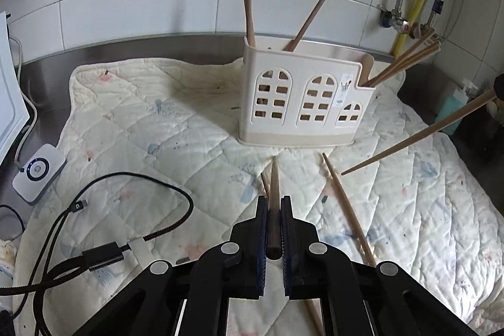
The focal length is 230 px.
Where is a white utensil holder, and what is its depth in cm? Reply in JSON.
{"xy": [305, 98], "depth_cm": 29.1}
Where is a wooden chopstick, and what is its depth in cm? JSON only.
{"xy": [292, 43], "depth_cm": 29.4}
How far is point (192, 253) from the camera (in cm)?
19.4
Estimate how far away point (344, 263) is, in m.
0.069
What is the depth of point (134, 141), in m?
0.290
